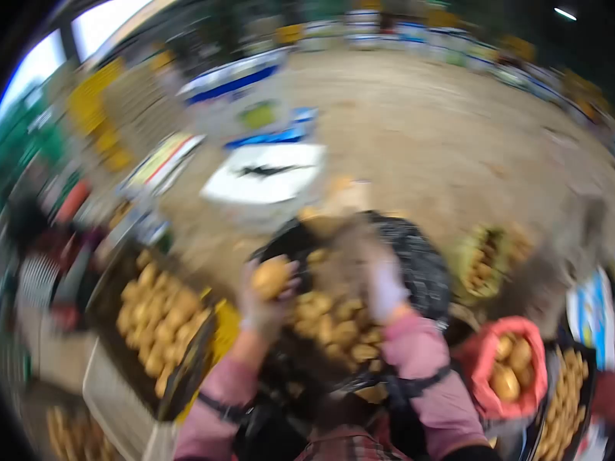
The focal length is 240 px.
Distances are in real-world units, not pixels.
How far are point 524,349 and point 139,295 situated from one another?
1.35 meters

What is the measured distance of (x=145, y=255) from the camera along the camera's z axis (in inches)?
30.74

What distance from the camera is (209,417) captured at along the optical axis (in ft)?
0.84

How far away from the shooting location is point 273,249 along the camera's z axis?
107.3 cm

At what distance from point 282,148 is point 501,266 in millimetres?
1037

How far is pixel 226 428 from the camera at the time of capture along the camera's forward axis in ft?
0.83

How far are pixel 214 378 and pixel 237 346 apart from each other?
2.82 inches

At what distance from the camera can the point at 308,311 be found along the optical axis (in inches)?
33.54

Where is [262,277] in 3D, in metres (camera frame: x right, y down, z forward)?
(-0.077, 0.078, 0.389)

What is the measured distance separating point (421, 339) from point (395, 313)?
2.26 inches

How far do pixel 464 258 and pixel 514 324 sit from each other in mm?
369

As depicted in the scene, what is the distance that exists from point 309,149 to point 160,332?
93.3cm

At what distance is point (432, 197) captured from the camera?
121.4 cm

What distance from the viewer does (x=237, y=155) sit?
1.06 m

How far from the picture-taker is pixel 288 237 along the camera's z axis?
1067 millimetres

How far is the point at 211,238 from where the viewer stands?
1.29m

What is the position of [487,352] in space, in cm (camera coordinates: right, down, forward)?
(41.7, 28.0, 37.6)

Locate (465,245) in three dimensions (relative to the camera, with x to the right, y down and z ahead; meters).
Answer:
(0.591, 0.049, 0.744)
